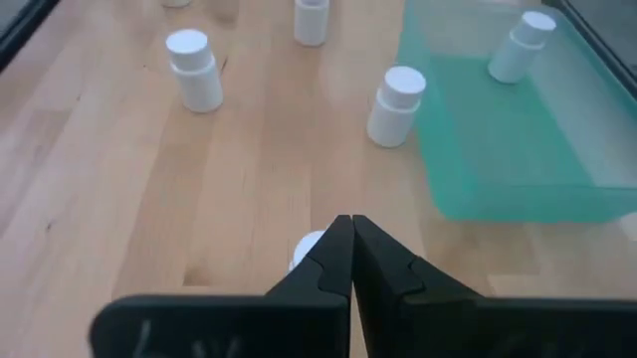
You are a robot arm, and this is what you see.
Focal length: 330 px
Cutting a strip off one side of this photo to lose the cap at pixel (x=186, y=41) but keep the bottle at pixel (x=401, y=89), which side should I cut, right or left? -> Left.
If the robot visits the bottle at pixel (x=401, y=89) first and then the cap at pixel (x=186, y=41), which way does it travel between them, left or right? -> Left.
